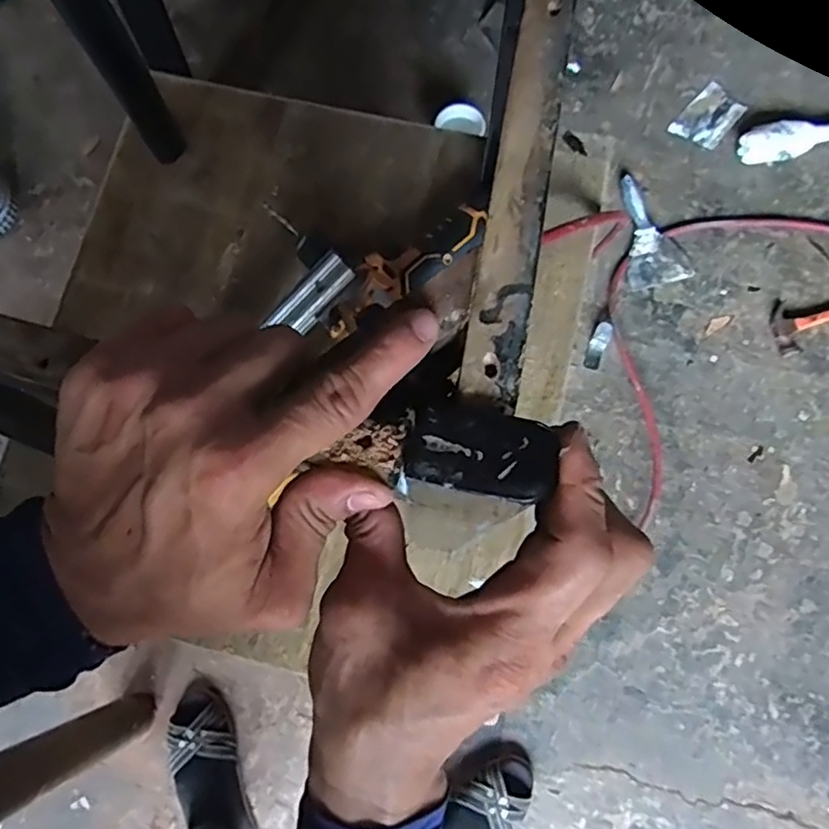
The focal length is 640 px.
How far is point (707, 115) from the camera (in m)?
1.28
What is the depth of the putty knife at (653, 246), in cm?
122.4
